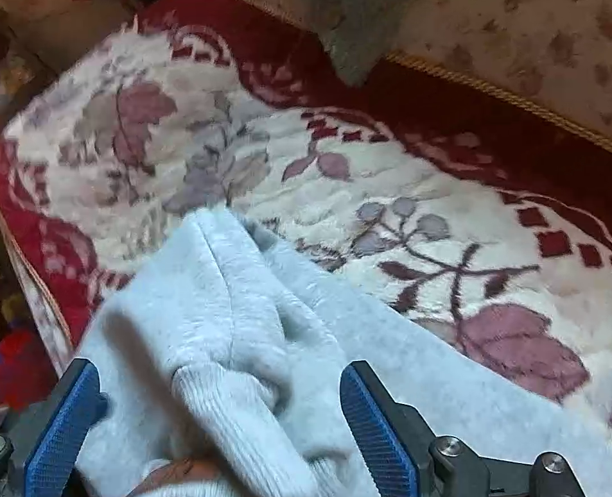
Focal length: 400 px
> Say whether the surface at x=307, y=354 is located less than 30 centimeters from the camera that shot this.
yes
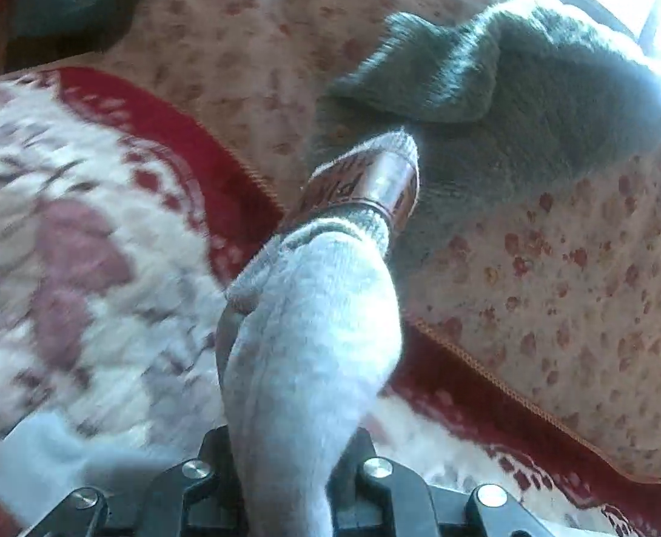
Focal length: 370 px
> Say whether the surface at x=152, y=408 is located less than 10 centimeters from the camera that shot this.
no
